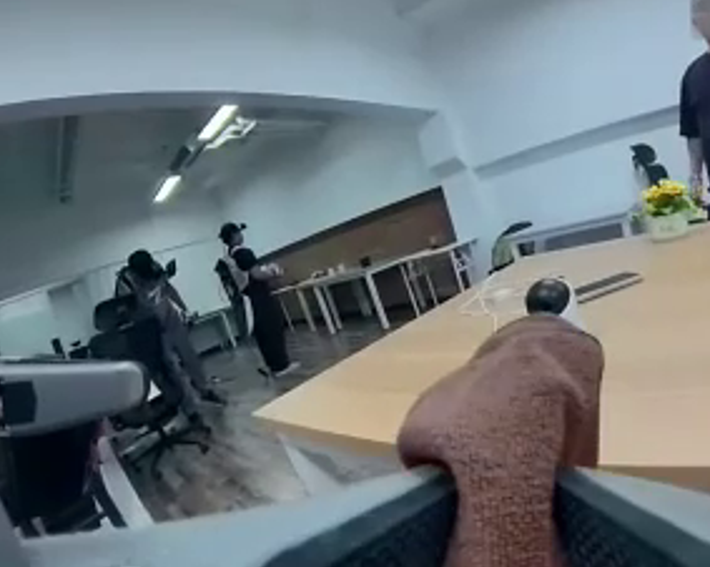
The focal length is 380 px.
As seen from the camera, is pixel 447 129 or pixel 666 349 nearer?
pixel 666 349

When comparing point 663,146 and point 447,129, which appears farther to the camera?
point 447,129

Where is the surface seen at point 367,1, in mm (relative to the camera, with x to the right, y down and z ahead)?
(-75, -2517, 3088)

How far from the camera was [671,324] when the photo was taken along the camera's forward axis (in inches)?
14.87

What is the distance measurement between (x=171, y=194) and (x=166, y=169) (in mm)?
1301

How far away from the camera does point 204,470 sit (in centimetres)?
243.9

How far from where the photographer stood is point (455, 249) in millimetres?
3837

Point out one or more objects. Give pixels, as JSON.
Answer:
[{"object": "cloth", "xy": [503, 535]}]

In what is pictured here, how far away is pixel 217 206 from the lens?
286.15 inches

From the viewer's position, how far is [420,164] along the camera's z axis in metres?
4.191

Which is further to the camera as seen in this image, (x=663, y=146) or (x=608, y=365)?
(x=663, y=146)

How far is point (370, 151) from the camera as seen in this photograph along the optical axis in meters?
4.669

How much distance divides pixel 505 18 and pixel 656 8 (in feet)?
4.598

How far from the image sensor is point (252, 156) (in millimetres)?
6508

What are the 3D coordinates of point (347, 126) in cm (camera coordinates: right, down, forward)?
(-17.7, -197.4, 482.6)

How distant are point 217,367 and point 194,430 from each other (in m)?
2.862

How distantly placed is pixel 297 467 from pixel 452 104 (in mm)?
3799

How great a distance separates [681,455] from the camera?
7.57 inches
